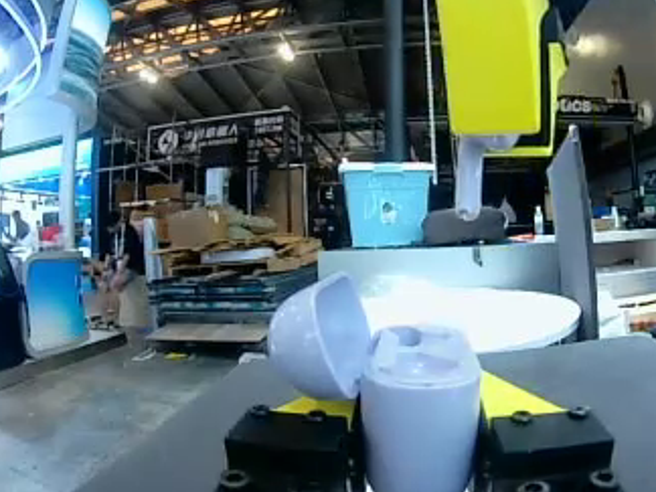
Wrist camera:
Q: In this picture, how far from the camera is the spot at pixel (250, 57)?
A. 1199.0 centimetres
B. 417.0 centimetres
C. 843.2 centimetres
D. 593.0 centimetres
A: D.
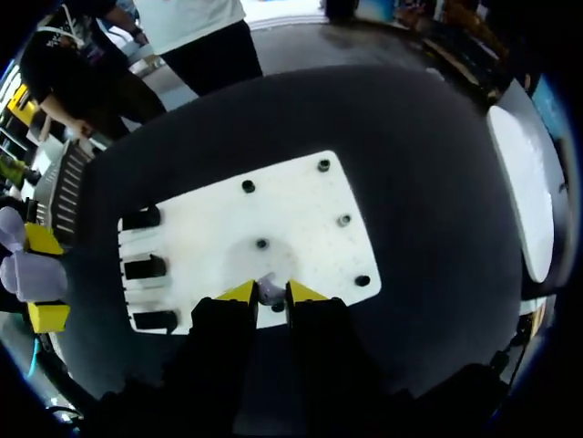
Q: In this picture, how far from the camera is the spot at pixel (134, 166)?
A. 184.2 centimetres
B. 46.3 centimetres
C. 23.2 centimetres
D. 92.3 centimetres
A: C.
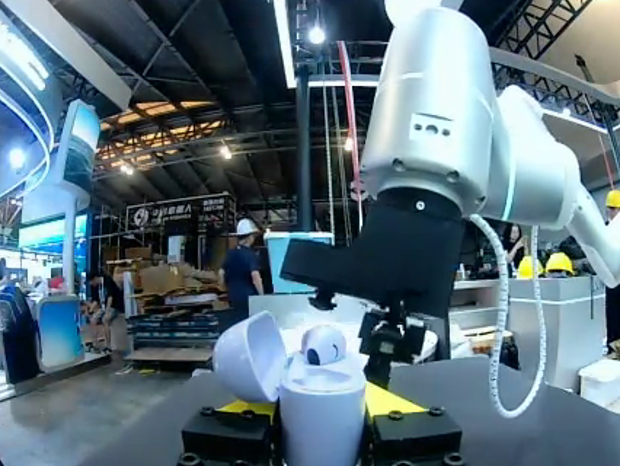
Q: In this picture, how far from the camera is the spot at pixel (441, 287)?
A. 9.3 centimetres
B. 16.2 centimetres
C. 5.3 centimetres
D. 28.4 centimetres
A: B.
